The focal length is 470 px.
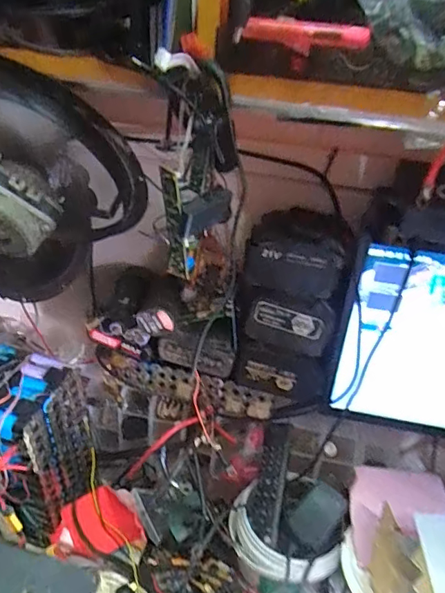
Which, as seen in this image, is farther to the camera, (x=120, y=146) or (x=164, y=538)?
(x=164, y=538)

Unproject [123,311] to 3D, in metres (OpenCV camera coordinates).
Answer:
(-0.134, 0.020, 0.640)

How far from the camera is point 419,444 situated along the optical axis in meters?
0.724

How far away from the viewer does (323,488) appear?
24.19 inches

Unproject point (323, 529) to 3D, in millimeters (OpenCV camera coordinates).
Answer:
(128, 293, 596)

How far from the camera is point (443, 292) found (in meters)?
0.542

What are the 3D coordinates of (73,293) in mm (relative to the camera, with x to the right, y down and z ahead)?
(-244, -5, 775)

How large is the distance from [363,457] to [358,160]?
40.9cm

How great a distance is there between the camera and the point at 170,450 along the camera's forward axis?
0.711 m

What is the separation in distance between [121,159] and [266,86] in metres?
0.172

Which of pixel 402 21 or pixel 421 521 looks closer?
pixel 402 21

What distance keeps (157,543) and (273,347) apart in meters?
0.346

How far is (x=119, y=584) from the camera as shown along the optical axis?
0.672 metres

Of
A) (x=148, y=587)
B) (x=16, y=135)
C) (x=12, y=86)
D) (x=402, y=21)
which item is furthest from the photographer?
(x=148, y=587)

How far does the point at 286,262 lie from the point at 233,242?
0.101m

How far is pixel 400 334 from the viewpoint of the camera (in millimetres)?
582

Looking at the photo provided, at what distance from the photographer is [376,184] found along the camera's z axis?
22.11 inches

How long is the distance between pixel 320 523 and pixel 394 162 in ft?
1.479

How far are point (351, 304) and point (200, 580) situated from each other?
1.358 feet

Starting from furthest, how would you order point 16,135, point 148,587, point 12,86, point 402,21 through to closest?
point 148,587 > point 16,135 > point 12,86 > point 402,21

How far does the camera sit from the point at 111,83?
423 mm

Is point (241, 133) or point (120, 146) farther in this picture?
point (241, 133)

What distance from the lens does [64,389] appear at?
608 millimetres
